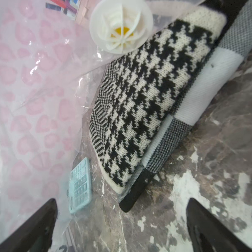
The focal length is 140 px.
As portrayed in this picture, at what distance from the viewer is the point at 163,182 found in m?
0.19

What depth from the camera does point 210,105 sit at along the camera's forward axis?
0.16 m

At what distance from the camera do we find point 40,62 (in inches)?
20.14

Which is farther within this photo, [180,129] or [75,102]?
[75,102]

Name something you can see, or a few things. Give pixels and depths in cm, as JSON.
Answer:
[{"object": "blanket", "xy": [149, 98], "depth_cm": 16.5}]

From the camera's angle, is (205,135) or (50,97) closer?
(205,135)

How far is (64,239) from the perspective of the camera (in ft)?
1.53

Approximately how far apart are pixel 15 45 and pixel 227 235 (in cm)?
65.8

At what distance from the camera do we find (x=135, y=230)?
0.716 feet

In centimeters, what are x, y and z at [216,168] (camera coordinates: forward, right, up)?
(14.5, 9.0, -4.0)

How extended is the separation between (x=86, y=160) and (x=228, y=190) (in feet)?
1.15

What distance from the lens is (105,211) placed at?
0.30 metres

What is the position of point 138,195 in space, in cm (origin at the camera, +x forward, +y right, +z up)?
(20.1, 1.8, -9.2)

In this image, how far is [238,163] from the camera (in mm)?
132

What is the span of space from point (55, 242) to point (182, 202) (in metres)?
0.62

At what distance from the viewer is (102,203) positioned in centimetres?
31.2

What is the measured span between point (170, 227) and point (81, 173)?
0.965ft

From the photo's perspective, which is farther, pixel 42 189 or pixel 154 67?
pixel 42 189
